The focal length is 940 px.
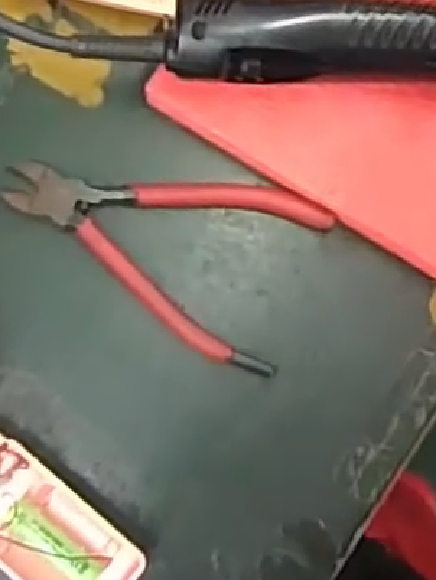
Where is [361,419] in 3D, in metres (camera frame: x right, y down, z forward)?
(0.067, 0.060, 0.439)

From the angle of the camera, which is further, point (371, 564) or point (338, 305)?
point (371, 564)

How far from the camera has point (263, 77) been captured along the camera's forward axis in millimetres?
405

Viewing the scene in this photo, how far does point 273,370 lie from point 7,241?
0.445 ft

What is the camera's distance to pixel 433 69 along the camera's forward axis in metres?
0.40

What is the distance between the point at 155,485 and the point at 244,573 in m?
0.06

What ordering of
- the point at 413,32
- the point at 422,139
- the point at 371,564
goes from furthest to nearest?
the point at 371,564, the point at 422,139, the point at 413,32

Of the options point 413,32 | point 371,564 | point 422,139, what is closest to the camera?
point 413,32

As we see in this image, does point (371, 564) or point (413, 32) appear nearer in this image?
point (413, 32)

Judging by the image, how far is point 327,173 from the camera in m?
0.44

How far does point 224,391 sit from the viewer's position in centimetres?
43.7

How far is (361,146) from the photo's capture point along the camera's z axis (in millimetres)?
436

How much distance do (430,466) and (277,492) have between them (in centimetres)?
89.7

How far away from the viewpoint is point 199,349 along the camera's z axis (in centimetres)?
42.9

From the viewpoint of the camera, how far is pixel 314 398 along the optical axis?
1.443 feet

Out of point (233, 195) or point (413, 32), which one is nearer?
point (413, 32)

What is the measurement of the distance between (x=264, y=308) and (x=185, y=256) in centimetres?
4.4

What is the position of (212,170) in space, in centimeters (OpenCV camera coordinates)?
(-0.2, -5.5, 43.8)

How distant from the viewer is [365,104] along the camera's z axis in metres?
0.44

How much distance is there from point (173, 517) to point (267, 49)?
21.4 centimetres

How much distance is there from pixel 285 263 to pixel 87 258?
0.300ft

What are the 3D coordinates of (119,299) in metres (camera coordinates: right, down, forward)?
(-0.045, 0.004, 0.429)

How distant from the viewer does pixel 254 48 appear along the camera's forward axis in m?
0.40
